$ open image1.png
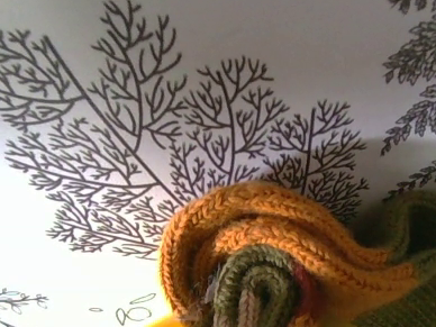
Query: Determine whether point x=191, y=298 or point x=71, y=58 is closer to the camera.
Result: Point x=71, y=58 is closest.
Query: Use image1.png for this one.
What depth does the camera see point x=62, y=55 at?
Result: Maybe 0.06 m.
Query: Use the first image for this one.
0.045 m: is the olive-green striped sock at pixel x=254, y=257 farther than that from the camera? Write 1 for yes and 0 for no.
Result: 1
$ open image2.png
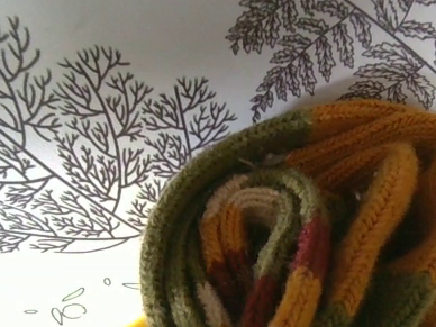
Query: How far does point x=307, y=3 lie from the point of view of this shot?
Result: Its depth is about 0.07 m.
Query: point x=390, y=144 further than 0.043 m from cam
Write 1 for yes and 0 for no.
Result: 1
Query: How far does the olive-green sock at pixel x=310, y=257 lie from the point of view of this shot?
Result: It's about 0.07 m away.
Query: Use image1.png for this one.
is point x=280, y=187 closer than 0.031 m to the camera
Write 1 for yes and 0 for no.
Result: 0
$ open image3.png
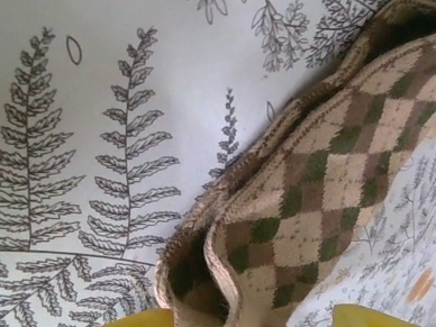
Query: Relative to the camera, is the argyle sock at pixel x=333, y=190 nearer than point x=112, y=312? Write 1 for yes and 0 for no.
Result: 0
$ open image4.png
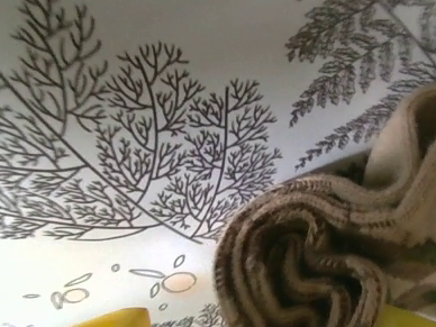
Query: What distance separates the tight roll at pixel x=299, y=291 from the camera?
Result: Looks like 0.09 m.
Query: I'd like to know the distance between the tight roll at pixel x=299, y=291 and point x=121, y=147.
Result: Roughly 0.05 m.
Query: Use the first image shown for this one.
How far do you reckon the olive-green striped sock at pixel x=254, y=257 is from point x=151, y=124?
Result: Best guess: 0.03 m.
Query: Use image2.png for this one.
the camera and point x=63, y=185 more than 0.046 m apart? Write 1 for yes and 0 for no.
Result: 1
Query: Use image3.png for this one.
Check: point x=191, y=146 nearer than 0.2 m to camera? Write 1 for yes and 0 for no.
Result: 1
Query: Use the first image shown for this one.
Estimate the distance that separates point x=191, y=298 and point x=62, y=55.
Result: Close to 0.05 m.
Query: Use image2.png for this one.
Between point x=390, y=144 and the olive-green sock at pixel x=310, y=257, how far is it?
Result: Around 0.03 m, point to point.
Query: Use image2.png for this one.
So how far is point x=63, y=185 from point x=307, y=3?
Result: The distance is about 0.06 m.
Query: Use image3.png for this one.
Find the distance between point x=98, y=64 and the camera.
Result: It's roughly 0.08 m from the lens.
